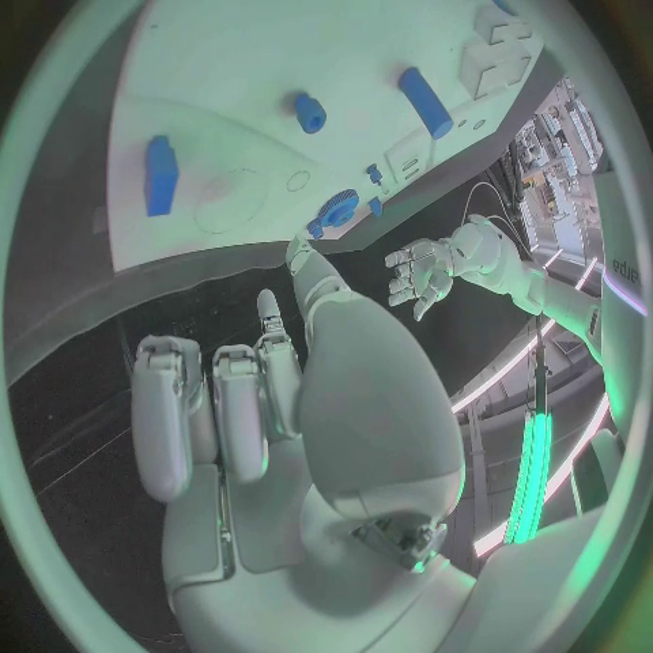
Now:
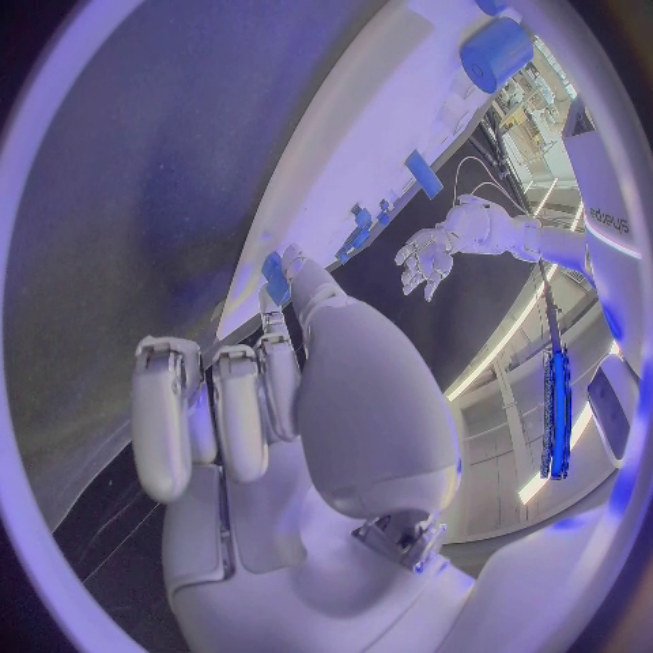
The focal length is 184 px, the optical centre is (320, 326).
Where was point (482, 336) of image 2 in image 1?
[461, 378]
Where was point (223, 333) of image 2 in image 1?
[123, 264]
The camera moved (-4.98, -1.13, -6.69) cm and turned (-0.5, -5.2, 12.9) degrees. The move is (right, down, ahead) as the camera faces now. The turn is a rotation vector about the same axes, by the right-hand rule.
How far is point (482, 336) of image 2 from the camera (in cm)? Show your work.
Same point in image 1: (461, 378)
Lens distortion: too large to triangulate
Depth ≈ 104.4 cm
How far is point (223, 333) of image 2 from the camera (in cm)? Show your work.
Same point in image 1: (123, 264)
Lens distortion: too large to triangulate
Depth ≈ 16.7 cm
